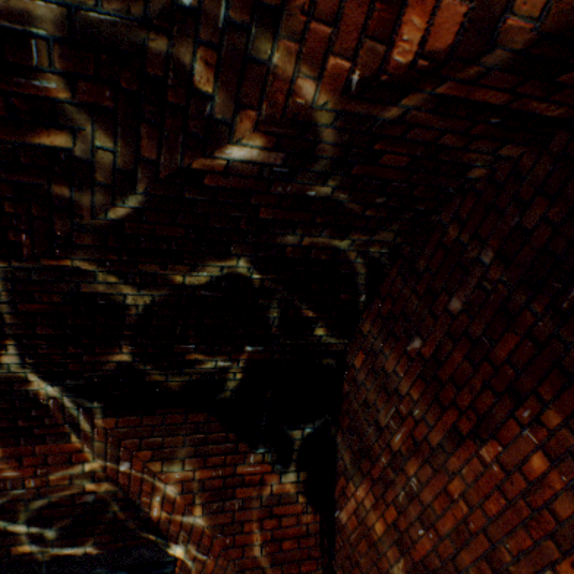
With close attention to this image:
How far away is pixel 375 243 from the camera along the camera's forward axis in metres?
2.78

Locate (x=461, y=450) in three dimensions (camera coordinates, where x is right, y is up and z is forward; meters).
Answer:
(0.88, -0.84, 2.35)

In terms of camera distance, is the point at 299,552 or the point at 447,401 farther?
the point at 299,552

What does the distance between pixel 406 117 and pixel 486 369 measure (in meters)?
1.20

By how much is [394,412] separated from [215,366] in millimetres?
1198

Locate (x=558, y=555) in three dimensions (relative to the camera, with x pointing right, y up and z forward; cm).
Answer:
(109, -109, 183)

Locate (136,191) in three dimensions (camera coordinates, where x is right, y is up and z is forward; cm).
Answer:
(-66, 40, 208)

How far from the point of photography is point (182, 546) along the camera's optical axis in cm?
359

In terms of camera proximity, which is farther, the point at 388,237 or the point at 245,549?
the point at 245,549

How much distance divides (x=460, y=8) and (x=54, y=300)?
2167 millimetres

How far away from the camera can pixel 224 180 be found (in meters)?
2.12

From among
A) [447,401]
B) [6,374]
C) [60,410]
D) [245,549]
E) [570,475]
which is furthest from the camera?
[245,549]

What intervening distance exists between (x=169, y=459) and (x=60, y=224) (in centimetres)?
185

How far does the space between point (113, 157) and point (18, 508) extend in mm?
2720

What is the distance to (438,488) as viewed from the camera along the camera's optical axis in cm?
247

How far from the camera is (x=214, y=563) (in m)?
3.47

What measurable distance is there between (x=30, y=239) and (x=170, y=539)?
8.94ft

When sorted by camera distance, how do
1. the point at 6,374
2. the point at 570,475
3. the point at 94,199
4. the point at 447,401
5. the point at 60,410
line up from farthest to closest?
the point at 60,410 → the point at 6,374 → the point at 447,401 → the point at 94,199 → the point at 570,475

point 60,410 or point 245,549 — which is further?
point 245,549

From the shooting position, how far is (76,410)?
289 centimetres

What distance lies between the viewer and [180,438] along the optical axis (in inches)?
126

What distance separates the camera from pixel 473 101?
5.88 feet

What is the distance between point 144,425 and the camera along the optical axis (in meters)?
3.08
